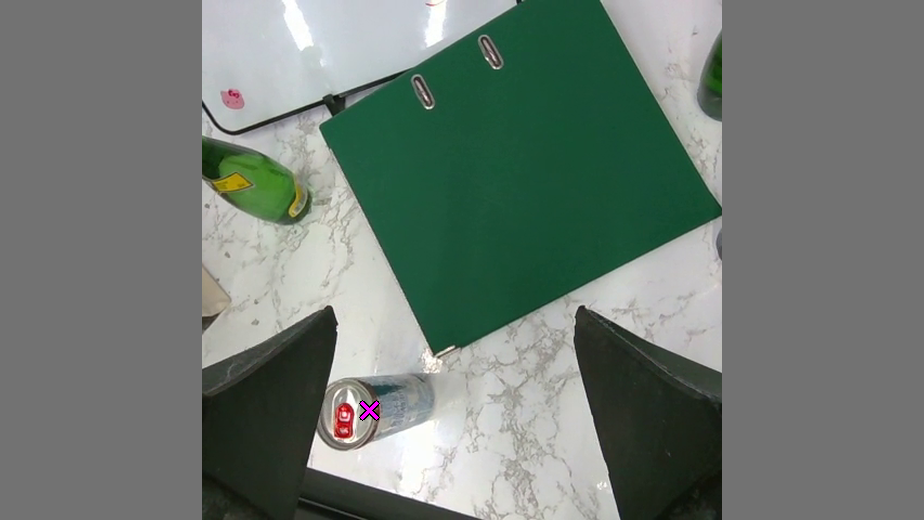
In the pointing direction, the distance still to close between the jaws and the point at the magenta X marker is 3.7 cm.
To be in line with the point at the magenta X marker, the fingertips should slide 6.4 cm to the left.
